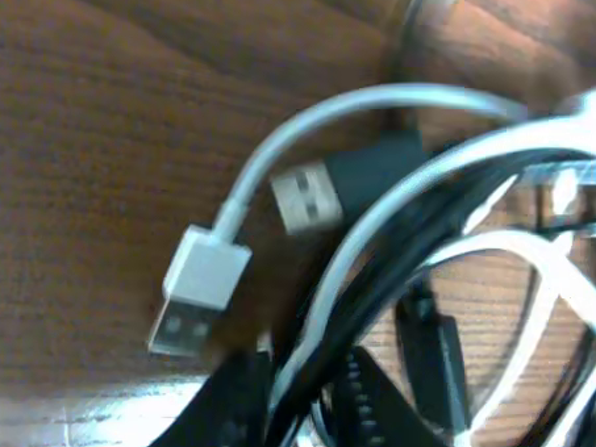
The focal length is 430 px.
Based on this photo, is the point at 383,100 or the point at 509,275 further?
the point at 509,275

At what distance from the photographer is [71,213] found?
0.271 ft

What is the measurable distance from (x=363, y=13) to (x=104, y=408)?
4.07 inches

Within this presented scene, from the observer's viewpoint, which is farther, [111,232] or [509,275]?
[509,275]

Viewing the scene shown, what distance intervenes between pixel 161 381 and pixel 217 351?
14 millimetres

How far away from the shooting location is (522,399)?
138 mm

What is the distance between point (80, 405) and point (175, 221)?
0.045m

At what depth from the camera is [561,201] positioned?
0.405 ft

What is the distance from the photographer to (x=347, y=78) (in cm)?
9.5

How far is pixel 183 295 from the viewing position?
93mm

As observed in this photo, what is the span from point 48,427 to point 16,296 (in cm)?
3.0

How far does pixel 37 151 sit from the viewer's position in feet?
0.258

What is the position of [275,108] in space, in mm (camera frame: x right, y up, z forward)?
(-5, 25, 91)

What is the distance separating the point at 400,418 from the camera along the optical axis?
2.51 inches

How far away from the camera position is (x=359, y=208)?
96 millimetres

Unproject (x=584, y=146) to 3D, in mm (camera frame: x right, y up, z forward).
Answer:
(66, 18, 98)
